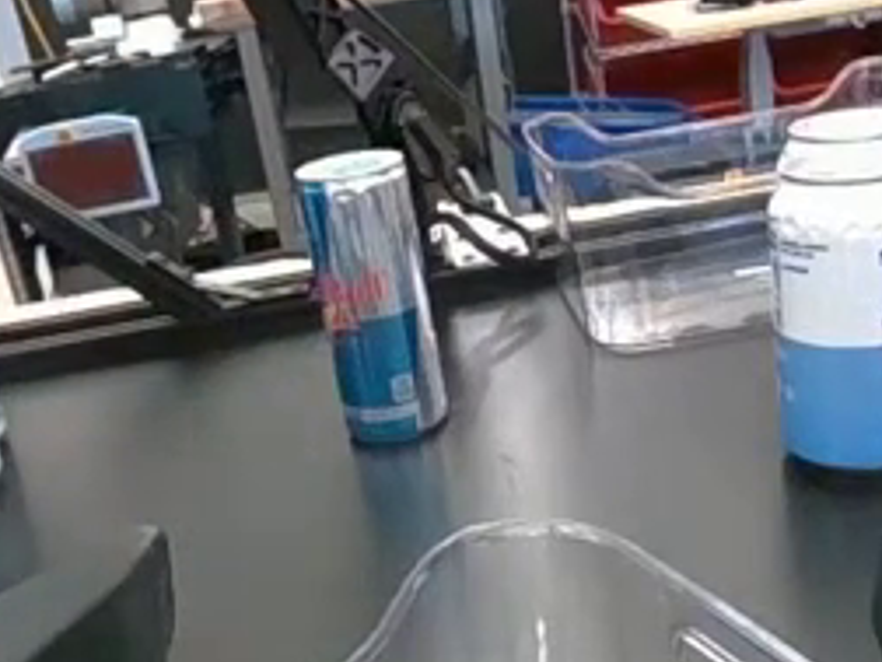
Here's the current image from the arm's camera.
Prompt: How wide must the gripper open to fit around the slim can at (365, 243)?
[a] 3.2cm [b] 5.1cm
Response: b

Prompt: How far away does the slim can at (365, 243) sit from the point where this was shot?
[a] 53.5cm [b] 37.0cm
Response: a

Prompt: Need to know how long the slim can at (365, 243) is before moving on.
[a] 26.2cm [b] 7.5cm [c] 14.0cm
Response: c

